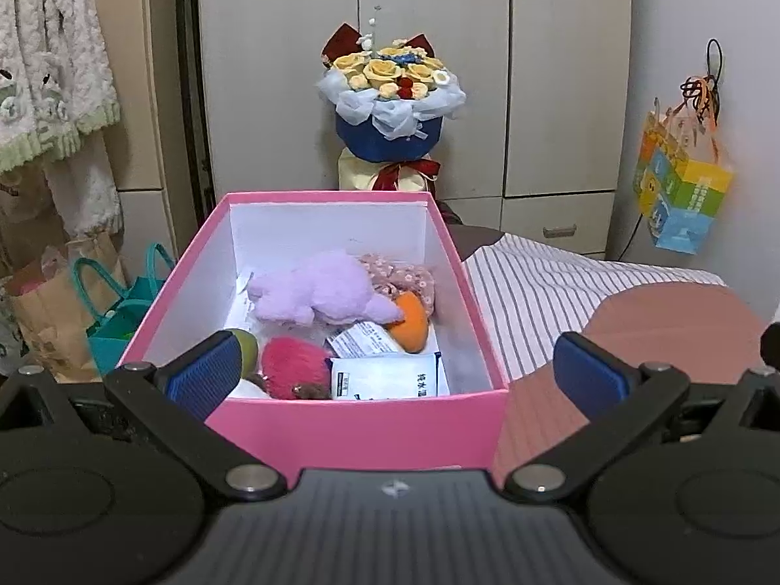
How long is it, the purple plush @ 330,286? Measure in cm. 10.1
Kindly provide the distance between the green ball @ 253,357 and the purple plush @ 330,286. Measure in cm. 8.3
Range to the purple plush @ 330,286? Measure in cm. 37.9
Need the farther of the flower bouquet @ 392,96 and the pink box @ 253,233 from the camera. flower bouquet
